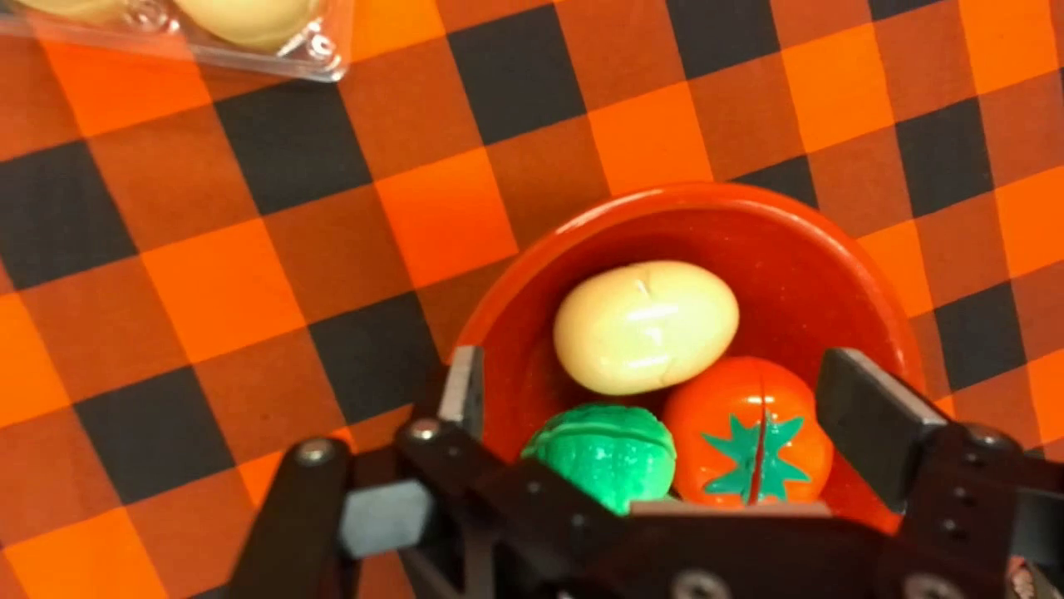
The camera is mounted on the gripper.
[request] What does the egg near column 648, row 317 measure across? Answer in cm. Number only.
[reply] 4.3
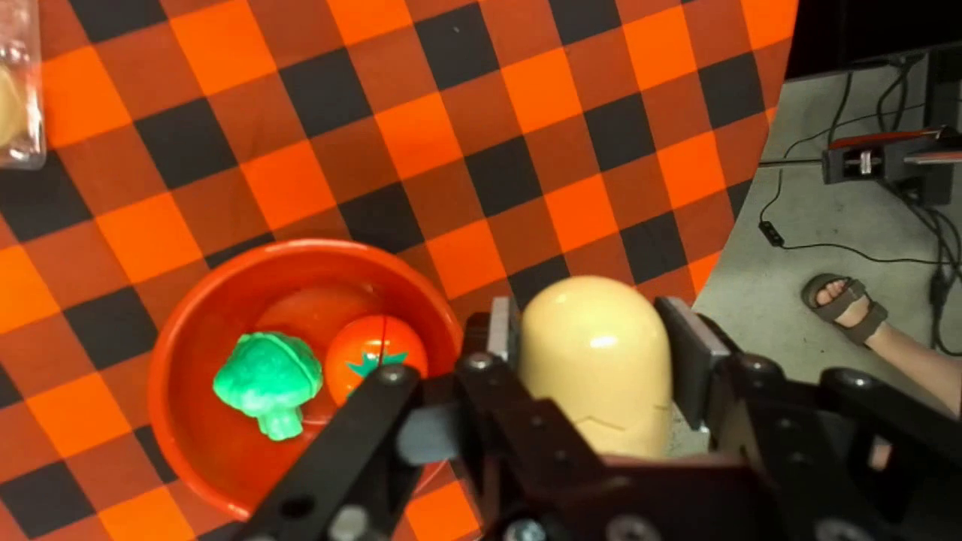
[request] What does the green broccoli measure across? Answer in cm. Number only.
[reply] 4.8
